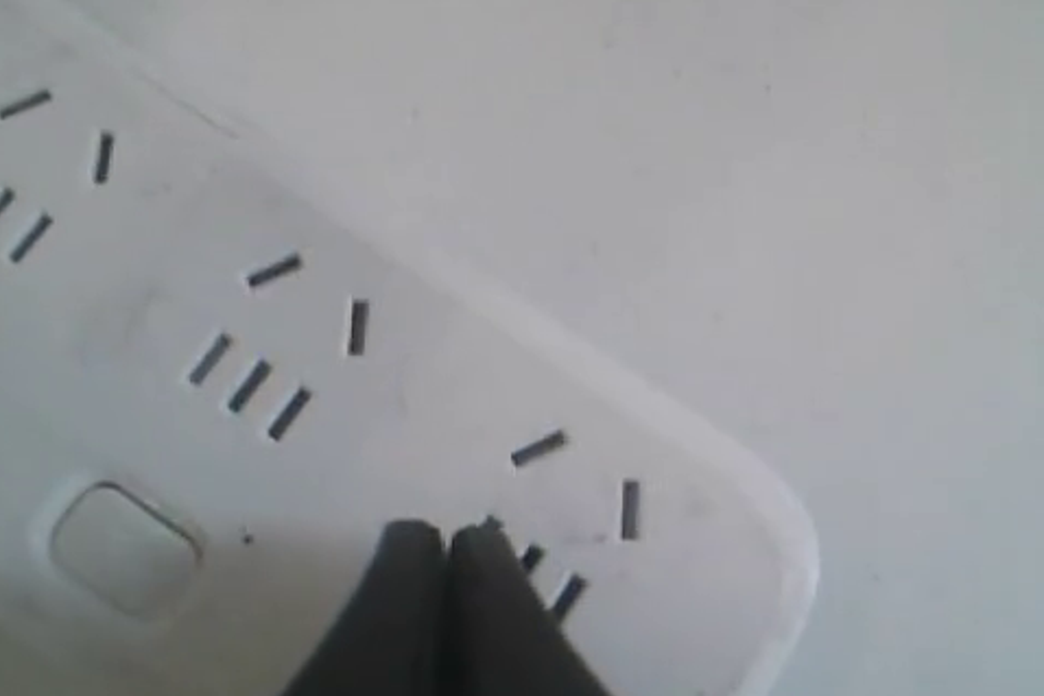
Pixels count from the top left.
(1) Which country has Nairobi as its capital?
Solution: Nairobi is the capital of Kenya.
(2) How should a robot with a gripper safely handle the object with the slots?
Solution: Grip it gently by its outer edges and keep the gripper tips out of the slots.
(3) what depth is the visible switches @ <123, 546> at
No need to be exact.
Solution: 152 mm.
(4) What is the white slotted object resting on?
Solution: It is resting on a plain, pale surface.
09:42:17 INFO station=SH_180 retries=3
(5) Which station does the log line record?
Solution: SH_180
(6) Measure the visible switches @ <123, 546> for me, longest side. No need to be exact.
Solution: 20 mm.
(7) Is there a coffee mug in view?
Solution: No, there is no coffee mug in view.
